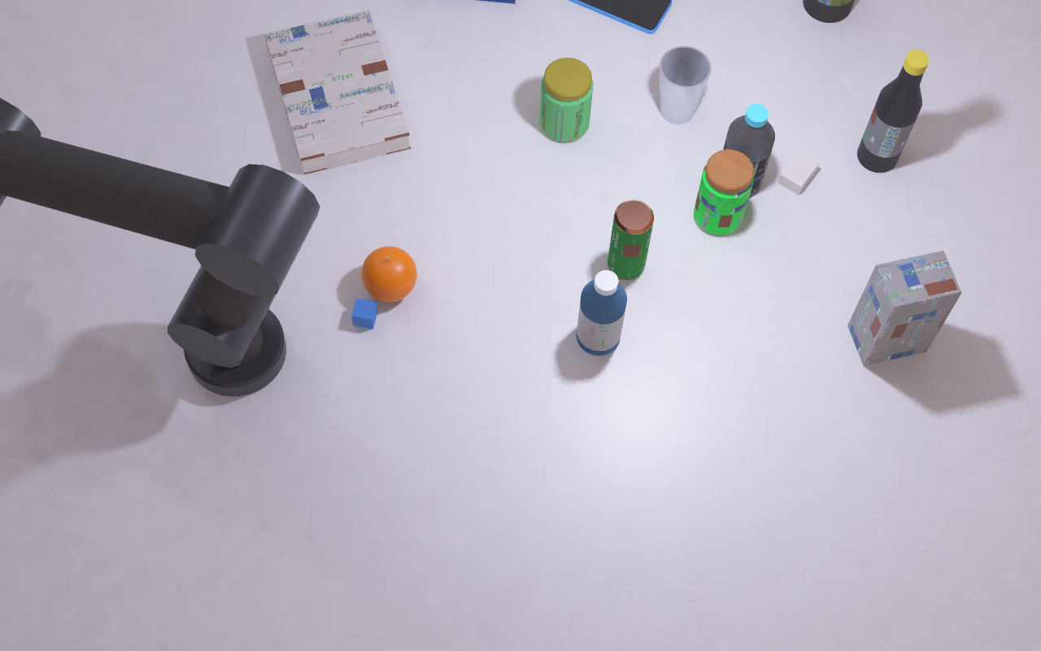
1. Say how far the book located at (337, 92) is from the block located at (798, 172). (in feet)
2.2
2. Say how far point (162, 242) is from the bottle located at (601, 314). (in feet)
2.1
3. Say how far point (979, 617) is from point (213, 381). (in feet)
3.4
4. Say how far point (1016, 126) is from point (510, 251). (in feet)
2.6
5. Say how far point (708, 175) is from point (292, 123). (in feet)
2.0
